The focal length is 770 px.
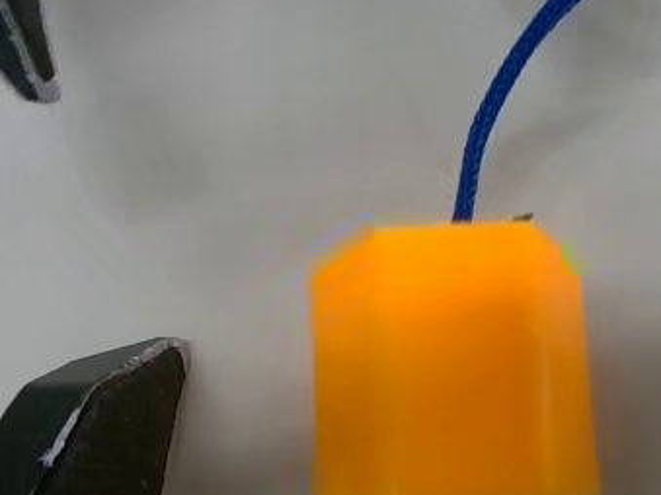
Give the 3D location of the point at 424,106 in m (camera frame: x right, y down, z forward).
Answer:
(0.014, -0.020, 0.111)

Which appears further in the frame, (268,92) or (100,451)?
(268,92)

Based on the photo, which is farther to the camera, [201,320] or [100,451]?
[201,320]

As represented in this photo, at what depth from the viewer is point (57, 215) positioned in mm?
111

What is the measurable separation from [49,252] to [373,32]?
0.057m

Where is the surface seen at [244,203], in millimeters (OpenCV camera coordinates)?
(-12, -6, 109)

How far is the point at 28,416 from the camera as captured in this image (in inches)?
2.83

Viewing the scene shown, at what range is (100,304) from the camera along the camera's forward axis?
4.17 inches

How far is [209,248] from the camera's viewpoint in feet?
0.352

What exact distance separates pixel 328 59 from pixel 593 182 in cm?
4.2

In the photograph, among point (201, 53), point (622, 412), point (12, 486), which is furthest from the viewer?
point (201, 53)

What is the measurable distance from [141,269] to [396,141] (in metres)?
0.040

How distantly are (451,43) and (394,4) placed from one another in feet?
0.036

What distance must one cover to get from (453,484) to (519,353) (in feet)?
0.047

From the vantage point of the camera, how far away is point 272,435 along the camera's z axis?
0.323 feet

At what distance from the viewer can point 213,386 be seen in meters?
0.101

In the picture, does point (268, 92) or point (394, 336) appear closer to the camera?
point (394, 336)

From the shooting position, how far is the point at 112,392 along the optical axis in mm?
78

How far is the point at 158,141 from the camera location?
4.45 inches

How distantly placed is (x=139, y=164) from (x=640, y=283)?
7.2 cm

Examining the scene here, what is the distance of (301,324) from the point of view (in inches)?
4.04

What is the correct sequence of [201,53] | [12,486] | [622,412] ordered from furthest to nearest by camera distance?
[201,53], [622,412], [12,486]

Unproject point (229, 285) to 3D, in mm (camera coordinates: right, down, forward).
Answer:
(-14, 5, 105)
